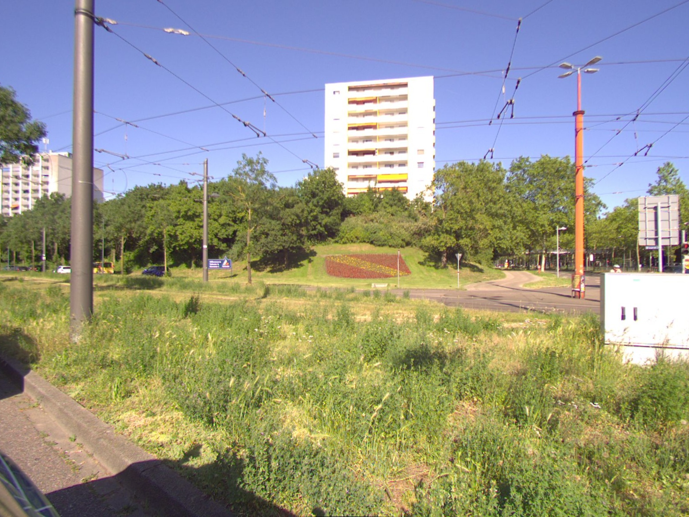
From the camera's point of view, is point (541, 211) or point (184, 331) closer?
point (184, 331)

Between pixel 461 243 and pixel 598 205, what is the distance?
39766mm

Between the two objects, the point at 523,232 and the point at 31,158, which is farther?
the point at 523,232

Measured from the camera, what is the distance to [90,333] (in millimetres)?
6735

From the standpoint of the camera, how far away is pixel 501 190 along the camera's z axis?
72.6 metres

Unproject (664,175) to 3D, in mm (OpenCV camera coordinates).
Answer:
(40476, -10122, 53788)

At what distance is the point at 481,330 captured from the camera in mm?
8470

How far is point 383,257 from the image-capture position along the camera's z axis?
164ft

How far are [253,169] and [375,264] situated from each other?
24.0 meters

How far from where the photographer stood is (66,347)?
6629 millimetres

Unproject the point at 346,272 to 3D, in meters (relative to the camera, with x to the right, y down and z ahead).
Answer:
(0.16, 1.42, 44.86)

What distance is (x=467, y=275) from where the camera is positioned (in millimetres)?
47388

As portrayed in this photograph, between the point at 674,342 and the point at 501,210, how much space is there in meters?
66.8

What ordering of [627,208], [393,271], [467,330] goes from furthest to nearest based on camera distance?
[627,208]
[393,271]
[467,330]

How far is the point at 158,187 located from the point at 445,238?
4224 cm

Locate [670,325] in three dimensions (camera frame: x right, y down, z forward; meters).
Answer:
(4.81, 0.95, 6.29)

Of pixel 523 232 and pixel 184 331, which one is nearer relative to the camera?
pixel 184 331

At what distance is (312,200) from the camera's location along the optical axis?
2070 inches

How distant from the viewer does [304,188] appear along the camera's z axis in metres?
52.5

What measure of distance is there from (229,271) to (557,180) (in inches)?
2170

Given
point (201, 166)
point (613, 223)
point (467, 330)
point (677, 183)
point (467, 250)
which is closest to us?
point (467, 330)

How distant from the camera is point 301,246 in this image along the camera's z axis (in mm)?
48465

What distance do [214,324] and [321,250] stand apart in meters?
45.1
